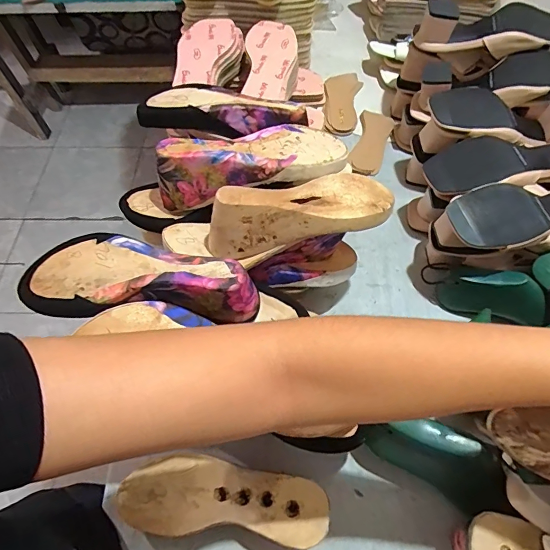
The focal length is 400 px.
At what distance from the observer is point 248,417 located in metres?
0.231

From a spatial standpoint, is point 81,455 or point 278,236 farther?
point 278,236

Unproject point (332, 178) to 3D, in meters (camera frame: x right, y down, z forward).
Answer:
(0.069, -0.116, 0.469)

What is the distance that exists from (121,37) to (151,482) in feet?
7.220

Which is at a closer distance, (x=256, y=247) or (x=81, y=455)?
(x=81, y=455)

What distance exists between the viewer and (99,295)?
14.93 inches

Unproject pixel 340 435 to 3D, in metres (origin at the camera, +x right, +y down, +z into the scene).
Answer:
(0.069, 0.168, 0.430)

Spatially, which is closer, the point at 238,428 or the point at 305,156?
the point at 238,428

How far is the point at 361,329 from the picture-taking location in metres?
0.248

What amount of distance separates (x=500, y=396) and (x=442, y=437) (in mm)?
212

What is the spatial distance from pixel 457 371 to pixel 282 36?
621 millimetres

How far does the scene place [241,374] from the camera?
8.90 inches

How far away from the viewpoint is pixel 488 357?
23.8cm

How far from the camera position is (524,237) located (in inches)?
19.63

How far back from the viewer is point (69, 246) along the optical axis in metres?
0.405

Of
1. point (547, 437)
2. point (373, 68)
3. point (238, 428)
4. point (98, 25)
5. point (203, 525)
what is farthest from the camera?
point (98, 25)

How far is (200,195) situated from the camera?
0.498 meters

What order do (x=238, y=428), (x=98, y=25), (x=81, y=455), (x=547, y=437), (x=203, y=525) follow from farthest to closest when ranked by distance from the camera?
(x=98, y=25) > (x=203, y=525) > (x=547, y=437) > (x=238, y=428) > (x=81, y=455)

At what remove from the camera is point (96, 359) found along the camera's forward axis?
0.206 m

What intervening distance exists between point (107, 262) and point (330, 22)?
0.887 metres

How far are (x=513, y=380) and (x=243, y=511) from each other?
334 millimetres

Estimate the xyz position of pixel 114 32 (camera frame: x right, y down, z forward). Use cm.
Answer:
(-80.5, -121.9, 195.8)

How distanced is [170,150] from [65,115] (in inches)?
79.63
